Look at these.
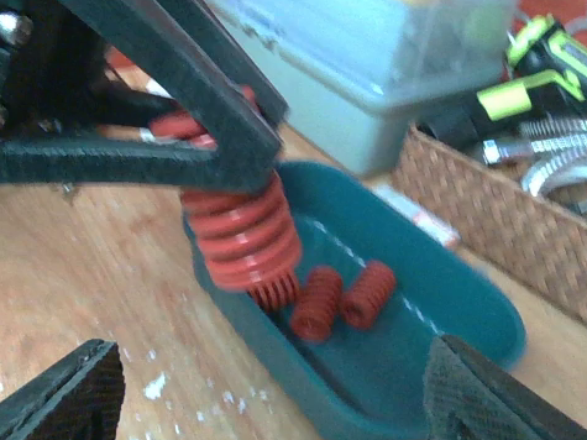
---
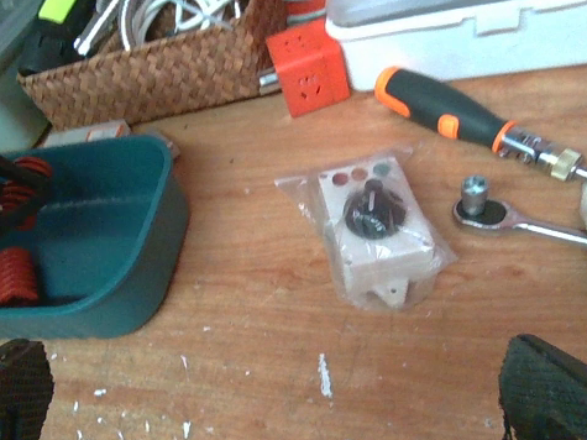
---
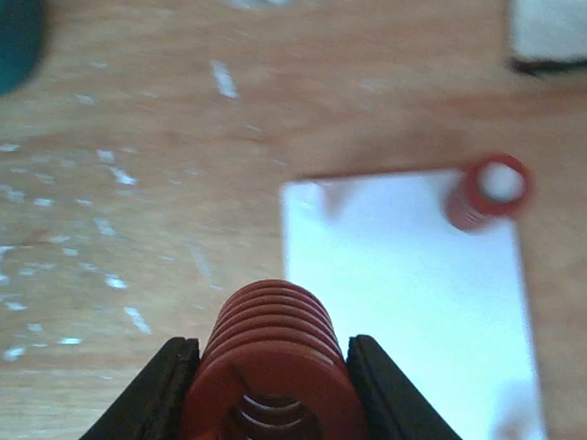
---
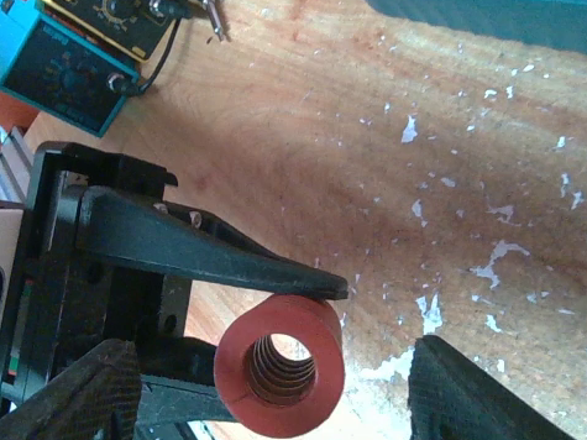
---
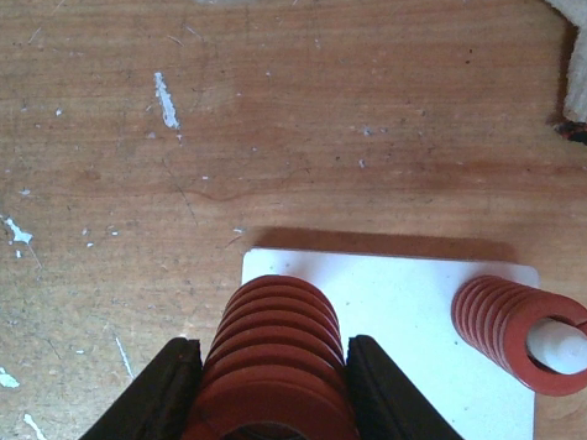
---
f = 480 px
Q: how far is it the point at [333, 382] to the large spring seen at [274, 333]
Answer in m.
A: 0.014 m
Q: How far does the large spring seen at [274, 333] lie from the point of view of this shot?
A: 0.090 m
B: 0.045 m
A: A
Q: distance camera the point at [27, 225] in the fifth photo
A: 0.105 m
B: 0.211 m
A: B
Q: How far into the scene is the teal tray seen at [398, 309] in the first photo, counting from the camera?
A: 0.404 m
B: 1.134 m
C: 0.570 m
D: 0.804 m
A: A
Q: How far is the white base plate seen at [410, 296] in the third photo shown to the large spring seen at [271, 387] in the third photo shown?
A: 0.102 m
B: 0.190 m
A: B
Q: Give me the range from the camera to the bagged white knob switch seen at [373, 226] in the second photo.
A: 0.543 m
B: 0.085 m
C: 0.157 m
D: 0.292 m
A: D
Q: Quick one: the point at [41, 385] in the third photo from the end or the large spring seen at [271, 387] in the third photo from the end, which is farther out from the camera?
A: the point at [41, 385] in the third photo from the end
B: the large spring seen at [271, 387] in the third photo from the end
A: A
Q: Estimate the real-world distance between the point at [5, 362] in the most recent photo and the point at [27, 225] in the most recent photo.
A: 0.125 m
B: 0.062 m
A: B
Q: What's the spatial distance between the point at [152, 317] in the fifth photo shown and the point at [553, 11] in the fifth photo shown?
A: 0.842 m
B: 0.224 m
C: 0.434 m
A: B
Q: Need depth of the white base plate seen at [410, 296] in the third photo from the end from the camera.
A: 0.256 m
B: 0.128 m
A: A
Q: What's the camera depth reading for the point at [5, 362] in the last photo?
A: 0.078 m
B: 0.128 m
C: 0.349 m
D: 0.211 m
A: D
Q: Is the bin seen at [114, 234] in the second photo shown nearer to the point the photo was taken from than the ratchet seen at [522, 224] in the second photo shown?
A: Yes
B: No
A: B
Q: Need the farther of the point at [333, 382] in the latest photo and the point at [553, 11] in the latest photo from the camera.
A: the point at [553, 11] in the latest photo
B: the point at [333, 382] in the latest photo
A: A
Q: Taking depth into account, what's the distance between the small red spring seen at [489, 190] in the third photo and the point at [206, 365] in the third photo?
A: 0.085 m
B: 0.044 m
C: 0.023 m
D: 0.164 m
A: D
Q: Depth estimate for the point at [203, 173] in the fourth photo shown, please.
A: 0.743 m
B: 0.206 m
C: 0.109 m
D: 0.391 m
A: D
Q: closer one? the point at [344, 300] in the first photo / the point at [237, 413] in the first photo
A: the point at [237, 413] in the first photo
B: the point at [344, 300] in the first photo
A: A
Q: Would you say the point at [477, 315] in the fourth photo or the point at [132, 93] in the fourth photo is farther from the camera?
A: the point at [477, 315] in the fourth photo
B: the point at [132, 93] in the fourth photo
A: B
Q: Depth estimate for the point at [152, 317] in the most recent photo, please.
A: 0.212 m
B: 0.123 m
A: A
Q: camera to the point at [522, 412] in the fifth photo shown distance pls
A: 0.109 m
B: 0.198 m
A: B
